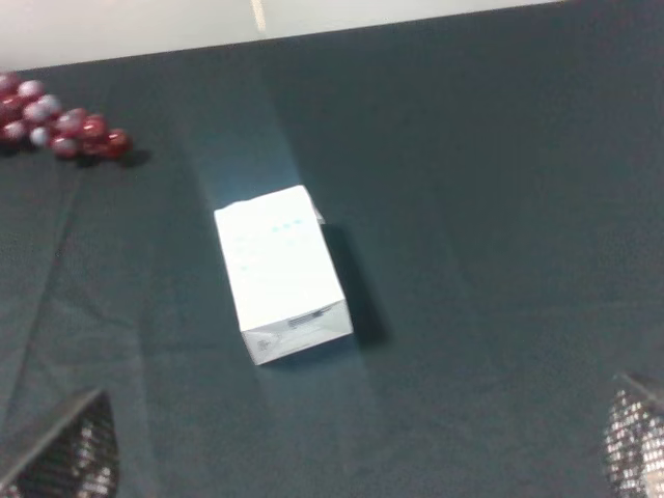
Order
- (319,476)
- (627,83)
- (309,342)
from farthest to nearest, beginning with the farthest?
(627,83), (309,342), (319,476)

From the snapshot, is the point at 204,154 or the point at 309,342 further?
the point at 204,154

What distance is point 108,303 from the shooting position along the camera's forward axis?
429mm

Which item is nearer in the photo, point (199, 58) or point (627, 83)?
point (627, 83)

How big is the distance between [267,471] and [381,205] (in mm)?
204

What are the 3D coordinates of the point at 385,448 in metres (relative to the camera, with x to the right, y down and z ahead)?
(0.030, 0.106, 0.340)

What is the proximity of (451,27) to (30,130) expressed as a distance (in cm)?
38.5

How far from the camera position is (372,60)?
22.60 inches

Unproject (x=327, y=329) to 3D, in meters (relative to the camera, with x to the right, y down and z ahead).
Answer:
(-0.001, 0.046, 0.381)

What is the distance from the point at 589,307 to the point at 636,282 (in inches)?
1.39

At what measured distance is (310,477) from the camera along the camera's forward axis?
335 mm

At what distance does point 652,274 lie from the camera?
0.390 meters

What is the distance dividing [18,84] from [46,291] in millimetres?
208

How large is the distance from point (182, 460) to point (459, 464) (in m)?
0.151

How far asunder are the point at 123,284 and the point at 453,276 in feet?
0.743

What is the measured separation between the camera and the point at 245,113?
547mm

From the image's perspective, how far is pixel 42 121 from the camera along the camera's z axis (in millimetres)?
514

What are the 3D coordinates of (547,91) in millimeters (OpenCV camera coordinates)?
(178, -132, 514)

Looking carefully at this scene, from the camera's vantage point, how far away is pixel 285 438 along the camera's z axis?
0.351m

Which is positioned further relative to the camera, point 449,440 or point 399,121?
point 399,121

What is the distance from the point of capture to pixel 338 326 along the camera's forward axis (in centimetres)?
38.2

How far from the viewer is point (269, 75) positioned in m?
0.580

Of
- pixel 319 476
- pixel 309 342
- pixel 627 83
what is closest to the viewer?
pixel 319 476
